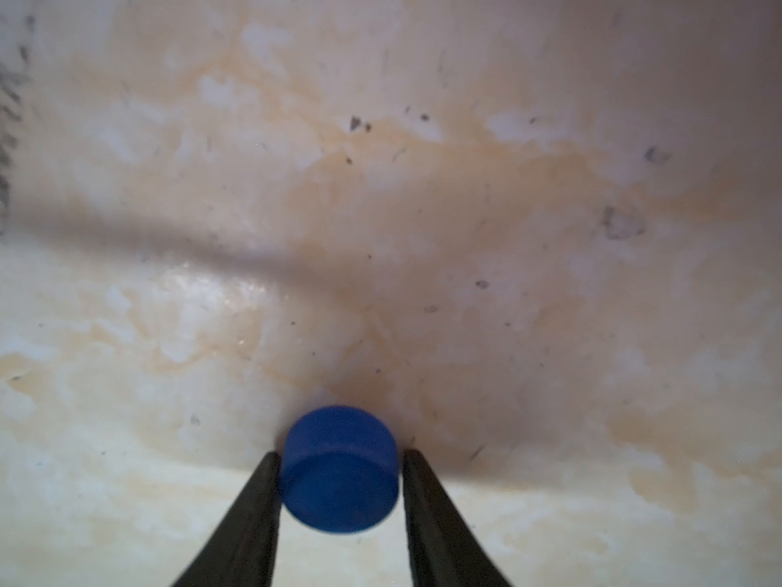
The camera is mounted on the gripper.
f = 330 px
<question>Looking at this photo, what's the depth of the blue cap at (x=337, y=482) in centimeters?</question>
<answer>8.3 cm</answer>
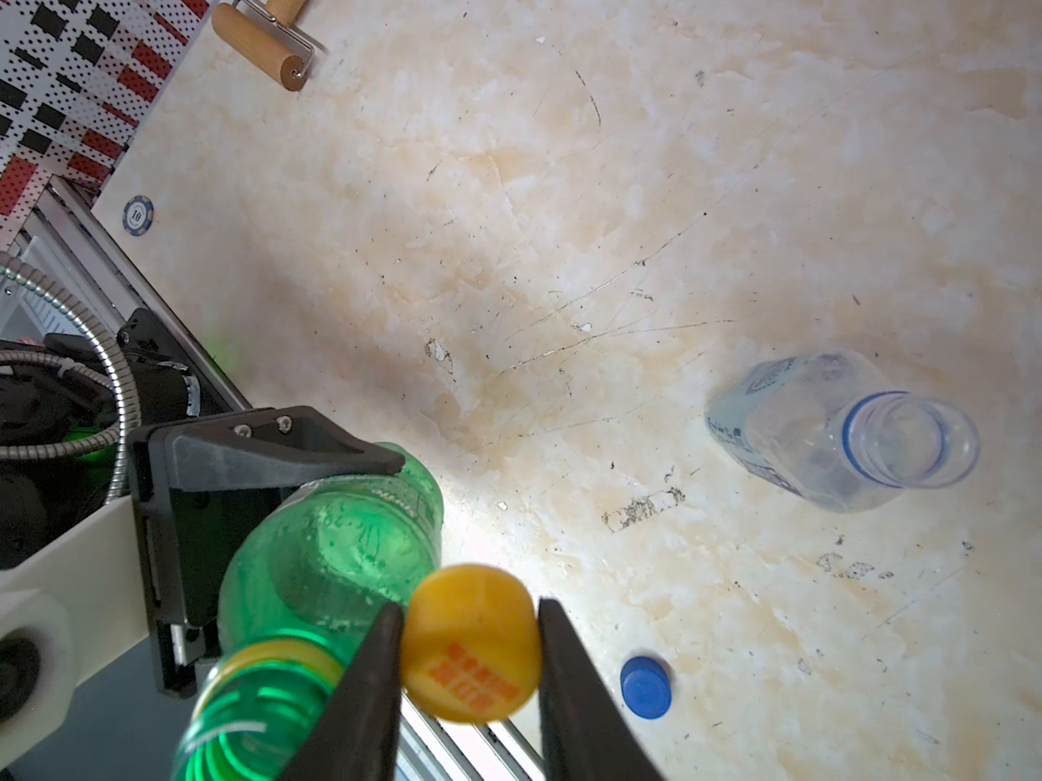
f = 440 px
<question>Looking at this photo, what's the depth of the green bottle at (x=344, y=551) in centimeters?</question>
<answer>12.3 cm</answer>
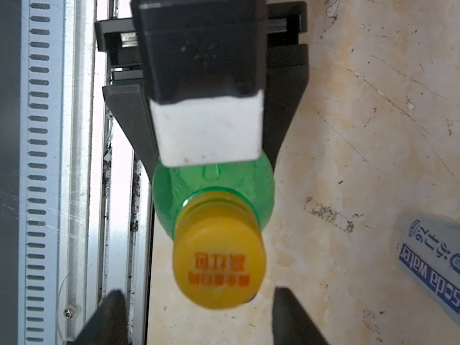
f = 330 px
<question>Looking at this photo, what's the depth of the yellow cap at (x=220, y=260) in centimeters?</question>
<answer>9.7 cm</answer>
